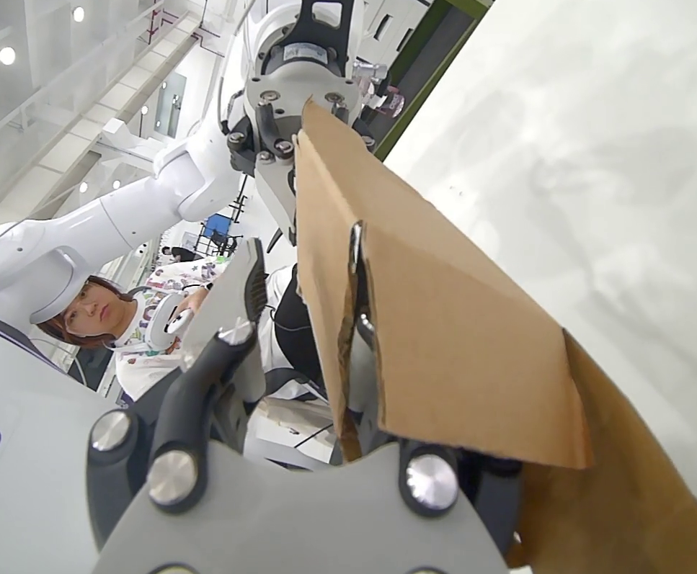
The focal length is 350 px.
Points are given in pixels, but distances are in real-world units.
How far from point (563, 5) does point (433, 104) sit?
0.197m

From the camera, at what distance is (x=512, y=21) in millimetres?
350

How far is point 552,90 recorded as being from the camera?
29.3 cm

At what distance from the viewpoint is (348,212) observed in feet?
0.257

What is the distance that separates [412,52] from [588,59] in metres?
0.867

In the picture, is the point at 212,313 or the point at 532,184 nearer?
the point at 212,313

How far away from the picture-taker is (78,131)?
4.122 m

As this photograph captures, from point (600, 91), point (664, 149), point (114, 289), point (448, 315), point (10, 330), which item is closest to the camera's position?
point (448, 315)

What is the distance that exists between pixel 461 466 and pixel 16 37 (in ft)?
18.431

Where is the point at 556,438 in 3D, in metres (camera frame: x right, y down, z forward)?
(0.046, 0.033, 0.080)

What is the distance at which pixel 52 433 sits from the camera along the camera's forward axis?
0.349 meters

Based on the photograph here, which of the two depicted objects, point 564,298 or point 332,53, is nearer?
point 332,53

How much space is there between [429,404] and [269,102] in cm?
18.1

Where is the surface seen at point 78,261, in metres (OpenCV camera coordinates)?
(-0.391, -0.035, 0.460)

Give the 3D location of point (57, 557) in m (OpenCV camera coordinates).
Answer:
(-0.300, 0.285, 0.340)

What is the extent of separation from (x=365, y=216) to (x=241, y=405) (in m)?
0.055

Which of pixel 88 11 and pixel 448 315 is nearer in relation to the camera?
pixel 448 315

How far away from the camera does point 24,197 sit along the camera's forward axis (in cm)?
371.3

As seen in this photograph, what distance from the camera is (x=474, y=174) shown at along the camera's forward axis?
0.373 meters

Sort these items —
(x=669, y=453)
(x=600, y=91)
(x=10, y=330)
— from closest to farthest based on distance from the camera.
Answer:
(x=669, y=453) → (x=600, y=91) → (x=10, y=330)

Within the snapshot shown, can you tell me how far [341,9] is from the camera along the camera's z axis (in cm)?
19.2

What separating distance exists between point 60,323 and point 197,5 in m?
6.164

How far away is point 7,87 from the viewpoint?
3.228m
